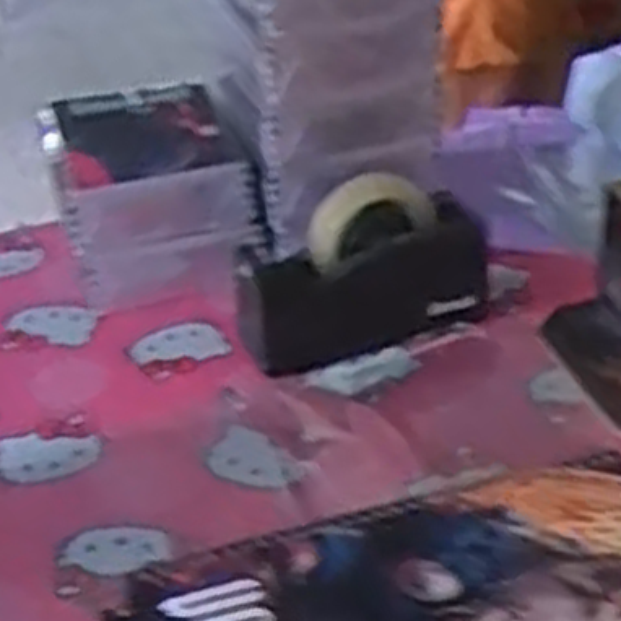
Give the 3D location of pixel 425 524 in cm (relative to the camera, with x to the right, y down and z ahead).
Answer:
(4.3, 8.0, 47.2)

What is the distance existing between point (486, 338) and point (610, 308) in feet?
0.360

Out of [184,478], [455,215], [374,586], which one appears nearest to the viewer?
[374,586]

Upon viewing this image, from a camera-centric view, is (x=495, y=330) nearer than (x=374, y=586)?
No

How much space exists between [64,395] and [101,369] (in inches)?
2.18

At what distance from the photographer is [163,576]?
455 mm

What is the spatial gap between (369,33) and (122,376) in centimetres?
35.9

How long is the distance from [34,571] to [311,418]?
0.256 meters

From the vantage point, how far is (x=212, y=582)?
457mm

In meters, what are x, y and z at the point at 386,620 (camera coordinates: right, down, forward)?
(0.026, 0.106, 0.431)

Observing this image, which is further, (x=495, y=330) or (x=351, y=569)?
(x=495, y=330)

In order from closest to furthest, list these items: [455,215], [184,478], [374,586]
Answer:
[374,586] < [184,478] < [455,215]

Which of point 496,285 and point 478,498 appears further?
point 496,285

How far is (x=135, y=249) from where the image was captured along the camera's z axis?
1136 mm

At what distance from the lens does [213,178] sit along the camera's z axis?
3.742ft

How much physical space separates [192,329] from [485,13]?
56.19 inches

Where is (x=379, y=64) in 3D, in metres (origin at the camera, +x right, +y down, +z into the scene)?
(0.061, -0.212, 1.129)

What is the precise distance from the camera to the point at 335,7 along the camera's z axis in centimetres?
107.8

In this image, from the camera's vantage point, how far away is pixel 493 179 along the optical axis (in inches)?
55.13

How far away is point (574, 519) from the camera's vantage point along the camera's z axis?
18.23 inches

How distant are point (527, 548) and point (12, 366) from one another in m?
0.720

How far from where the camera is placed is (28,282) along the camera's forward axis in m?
1.247

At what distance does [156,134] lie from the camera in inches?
49.33
